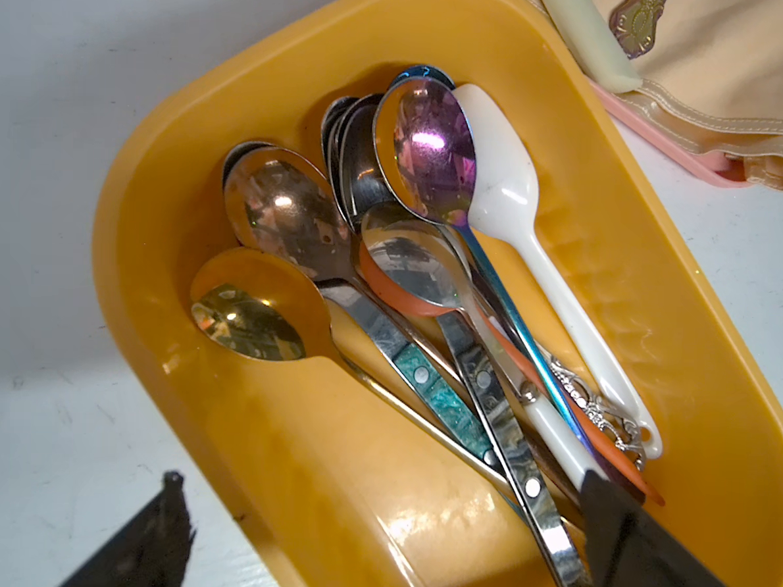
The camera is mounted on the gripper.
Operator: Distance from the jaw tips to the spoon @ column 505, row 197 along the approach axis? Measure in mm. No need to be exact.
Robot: Estimated 114 mm.
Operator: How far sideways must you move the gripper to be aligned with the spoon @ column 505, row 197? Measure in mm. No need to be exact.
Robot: Maybe 51 mm to the right.
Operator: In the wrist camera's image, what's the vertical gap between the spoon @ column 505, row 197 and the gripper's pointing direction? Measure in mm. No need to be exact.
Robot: 22 mm up in the tool frame.
